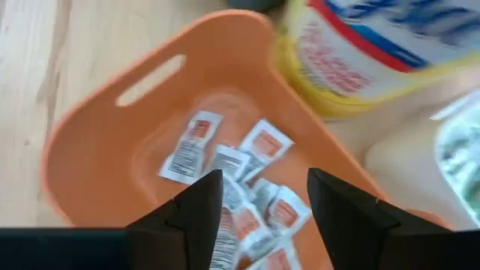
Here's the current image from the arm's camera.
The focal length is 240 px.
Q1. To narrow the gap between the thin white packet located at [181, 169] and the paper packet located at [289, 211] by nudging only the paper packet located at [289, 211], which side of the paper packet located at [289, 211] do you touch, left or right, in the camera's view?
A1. right

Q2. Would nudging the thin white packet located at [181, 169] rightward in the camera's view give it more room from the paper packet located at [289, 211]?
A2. no

